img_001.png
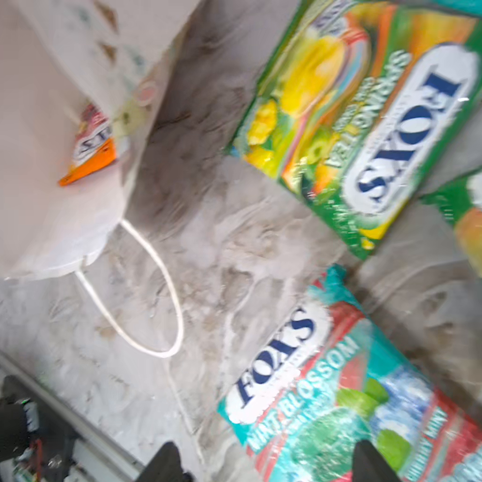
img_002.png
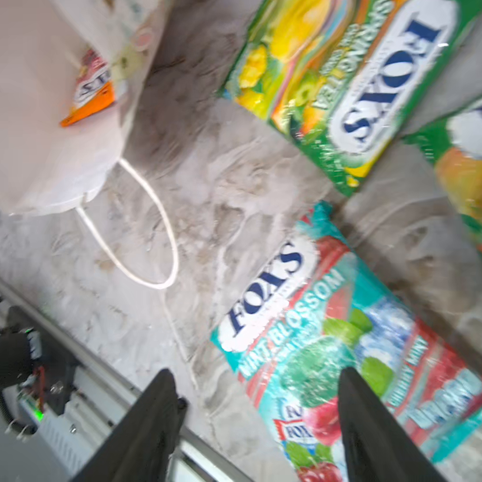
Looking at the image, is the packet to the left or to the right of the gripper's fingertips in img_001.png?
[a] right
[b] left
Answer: [a] right
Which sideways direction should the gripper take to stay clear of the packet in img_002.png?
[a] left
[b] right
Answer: [a] left
